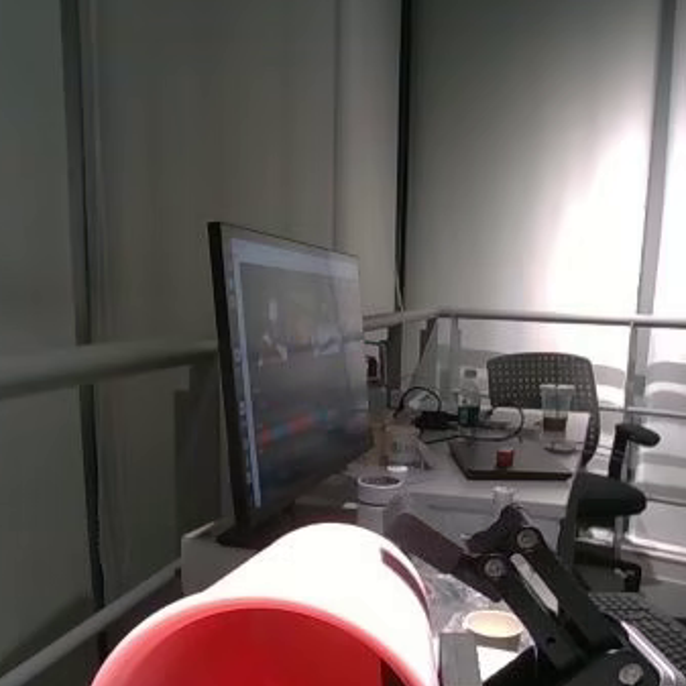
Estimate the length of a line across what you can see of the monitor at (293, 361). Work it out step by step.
Physical size ≈ 36.1 cm
Endpoints: (282, 239), (305, 492)
Size in pixels = √((305 − 282)² + (492 − 239)²) = 254 px
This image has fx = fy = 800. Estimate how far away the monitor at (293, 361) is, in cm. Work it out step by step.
Depth = focal length × physical size / size in pixels = 800 × 36.1 / 254 = 113.7 cm
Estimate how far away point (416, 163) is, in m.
3.086
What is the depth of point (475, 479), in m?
1.533
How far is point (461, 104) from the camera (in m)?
2.976
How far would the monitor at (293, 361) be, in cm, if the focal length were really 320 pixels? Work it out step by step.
Depth = focal length × physical size / size in pixels = 320 × 36.1 / 254 = 45.5 cm
